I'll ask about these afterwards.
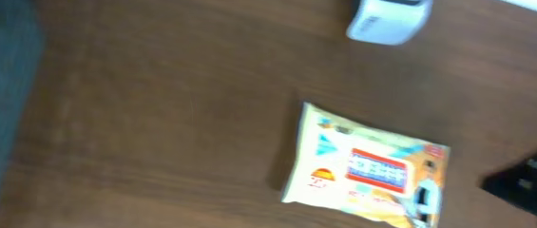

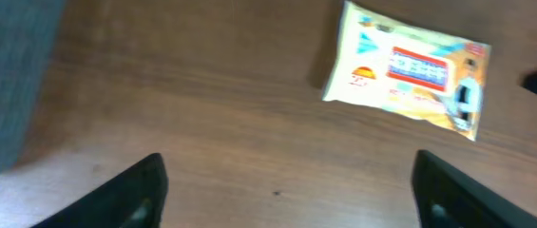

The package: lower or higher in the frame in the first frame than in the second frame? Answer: lower
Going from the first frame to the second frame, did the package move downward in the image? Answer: no
